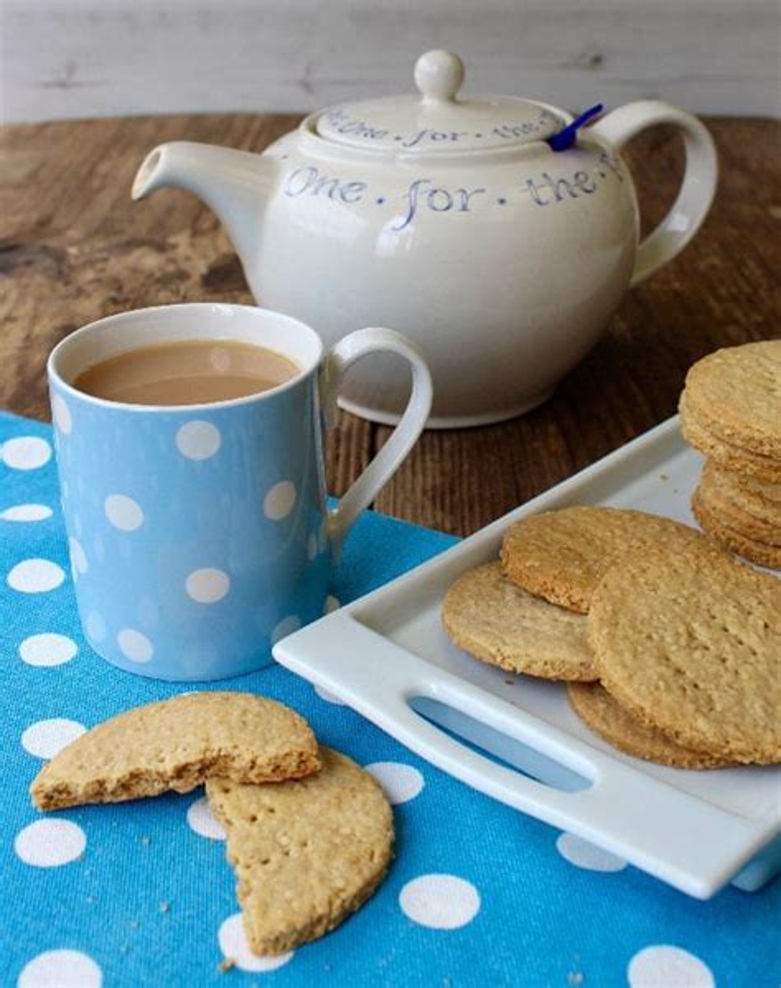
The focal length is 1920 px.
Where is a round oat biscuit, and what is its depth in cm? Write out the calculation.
Pixel: (178, 751)
Opposite edges: (33, 781), (307, 728)
Size in the image = sqrt((307 - 33)^2 + (781 - 728)^2) = 279 px
True size: about 7.7 cm
Depth = focal length * true size / size in the image = 1920 * 7.7 / 279 = 53.0 cm
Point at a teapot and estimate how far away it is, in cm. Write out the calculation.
Pixel: (448, 234)
Opposite edges: (132, 195), (686, 239)
Size in the image = sqrt((686 - 132)^2 + (239 - 195)^2) = 556 px
True size: about 20.1 cm
Depth = focal length * true size / size in the image = 1920 * 20.1 / 556 = 69.4 cm
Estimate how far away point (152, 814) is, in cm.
53.4
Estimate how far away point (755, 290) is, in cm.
86.8
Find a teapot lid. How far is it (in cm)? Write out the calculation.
Pixel: (439, 117)
Opposite edges: (317, 121), (564, 117)
Size in the image = sqrt((564 - 317)^2 + (121 - 117)^2) = 247 px
True size: about 9.0 cm
Depth = focal length * true size / size in the image = 1920 * 9.0 / 247 = 70.0 cm
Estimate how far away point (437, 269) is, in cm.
68.0
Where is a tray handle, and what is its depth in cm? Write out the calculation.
Pixel: (585, 814)
Opposite edges: (284, 641), (738, 863)
Size in the image = sqrt((738 - 284)^2 + (863 - 641)^2) = 505 px
True size: about 13.6 cm
Depth = focal length * true size / size in the image = 1920 * 13.6 / 505 = 51.7 cm
